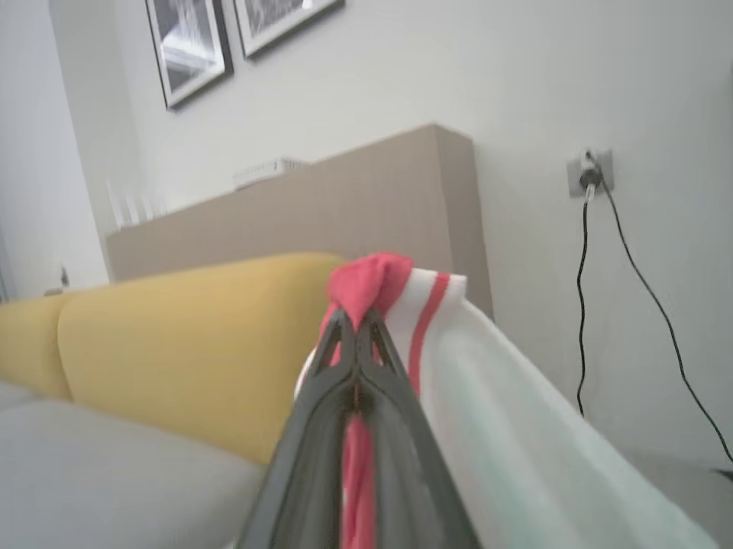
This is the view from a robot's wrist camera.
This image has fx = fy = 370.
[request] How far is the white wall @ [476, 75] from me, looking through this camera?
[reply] ~96.4 centimeters
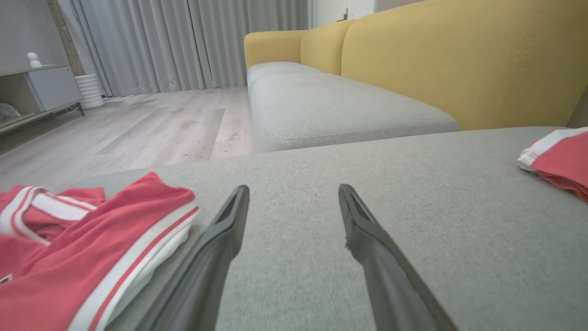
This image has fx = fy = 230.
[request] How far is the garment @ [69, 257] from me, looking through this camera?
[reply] ~14.6 centimeters
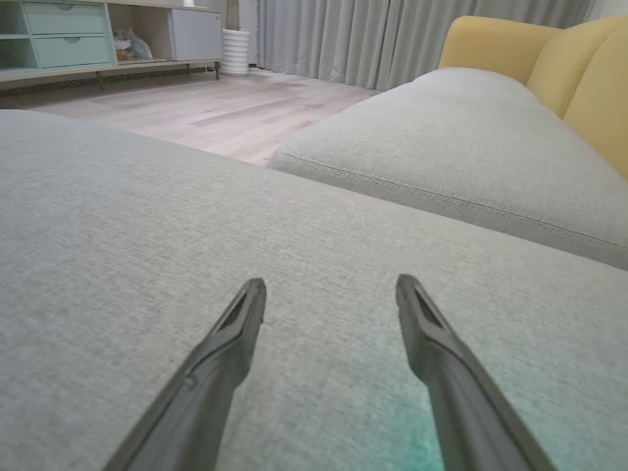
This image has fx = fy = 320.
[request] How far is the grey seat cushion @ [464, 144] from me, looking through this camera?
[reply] ~47.4 centimeters
